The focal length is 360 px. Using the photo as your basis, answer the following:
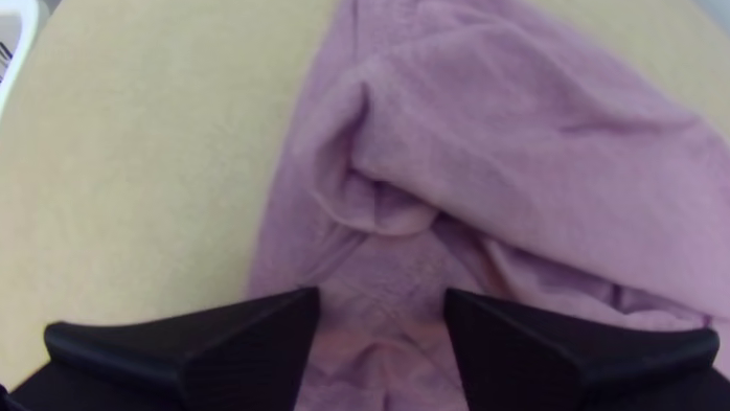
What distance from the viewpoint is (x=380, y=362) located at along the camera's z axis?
117 millimetres

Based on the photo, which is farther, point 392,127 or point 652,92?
point 652,92

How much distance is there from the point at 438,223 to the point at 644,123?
0.394 ft

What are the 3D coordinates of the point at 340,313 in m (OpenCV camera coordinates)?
(-0.008, 0.036, 0.117)

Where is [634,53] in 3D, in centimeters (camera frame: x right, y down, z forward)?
(16.6, -9.5, 16.3)

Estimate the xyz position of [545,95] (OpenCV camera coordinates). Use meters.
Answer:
(0.072, -0.044, 0.128)

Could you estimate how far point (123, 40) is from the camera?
0.13 metres

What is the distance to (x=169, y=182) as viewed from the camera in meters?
0.12

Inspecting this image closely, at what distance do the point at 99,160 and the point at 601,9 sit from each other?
28.0 cm

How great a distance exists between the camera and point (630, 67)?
0.14 meters

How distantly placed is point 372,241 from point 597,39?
0.567ft

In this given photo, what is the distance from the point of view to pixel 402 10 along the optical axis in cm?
13.5

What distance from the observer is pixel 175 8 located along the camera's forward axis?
5.18 inches

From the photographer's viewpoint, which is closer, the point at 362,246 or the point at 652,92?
the point at 362,246

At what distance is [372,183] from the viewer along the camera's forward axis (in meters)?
0.12

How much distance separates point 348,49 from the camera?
0.14m

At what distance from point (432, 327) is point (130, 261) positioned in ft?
0.38

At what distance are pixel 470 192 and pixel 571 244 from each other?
4.8cm

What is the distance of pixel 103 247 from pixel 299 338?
0.298 ft

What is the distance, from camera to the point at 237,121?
0.421 ft
